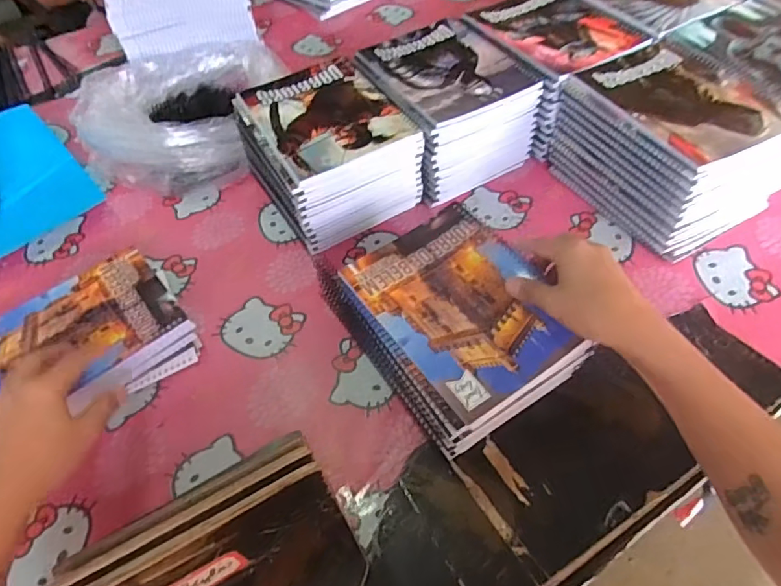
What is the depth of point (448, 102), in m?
0.628
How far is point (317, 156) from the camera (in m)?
0.584
